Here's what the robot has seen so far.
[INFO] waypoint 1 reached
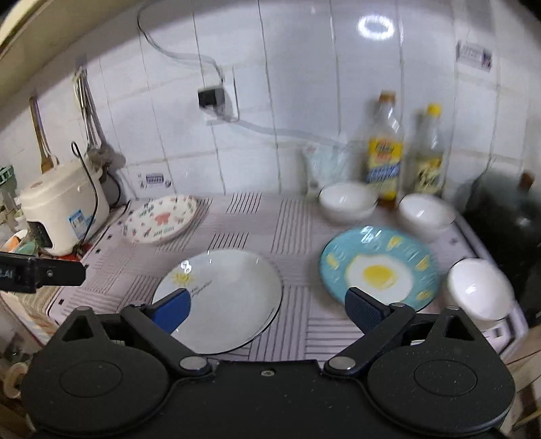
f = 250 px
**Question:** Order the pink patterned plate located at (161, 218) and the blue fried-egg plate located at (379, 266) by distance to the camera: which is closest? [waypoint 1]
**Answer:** the blue fried-egg plate

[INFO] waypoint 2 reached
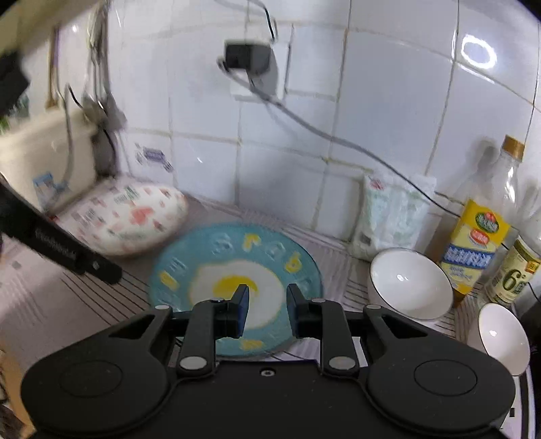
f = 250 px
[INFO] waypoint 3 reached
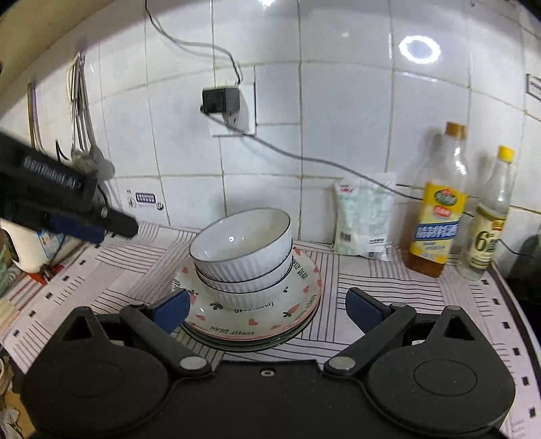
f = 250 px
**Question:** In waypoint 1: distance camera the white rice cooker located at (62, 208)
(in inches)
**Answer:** approximately 18.5in

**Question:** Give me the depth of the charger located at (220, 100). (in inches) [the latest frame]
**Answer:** approximately 13.0in

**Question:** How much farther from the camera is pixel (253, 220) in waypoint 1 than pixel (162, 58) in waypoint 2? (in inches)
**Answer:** 8.2in

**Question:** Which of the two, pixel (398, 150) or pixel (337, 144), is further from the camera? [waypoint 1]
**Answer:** pixel (337, 144)

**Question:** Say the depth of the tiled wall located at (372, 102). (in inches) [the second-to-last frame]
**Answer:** approximately 11.6in

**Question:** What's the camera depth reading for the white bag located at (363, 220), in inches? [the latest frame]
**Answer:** approximately 15.7in

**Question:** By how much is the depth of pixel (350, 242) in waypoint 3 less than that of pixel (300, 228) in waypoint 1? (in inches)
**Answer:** 4.1in

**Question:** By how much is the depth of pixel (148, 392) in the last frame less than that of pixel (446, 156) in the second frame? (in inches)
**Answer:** 9.7in

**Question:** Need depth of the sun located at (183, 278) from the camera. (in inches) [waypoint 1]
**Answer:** approximately 16.2in

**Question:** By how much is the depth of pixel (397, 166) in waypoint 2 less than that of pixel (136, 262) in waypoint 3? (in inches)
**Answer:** 4.6in

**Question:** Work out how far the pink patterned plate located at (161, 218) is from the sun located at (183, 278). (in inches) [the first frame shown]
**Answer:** approximately 10.6in

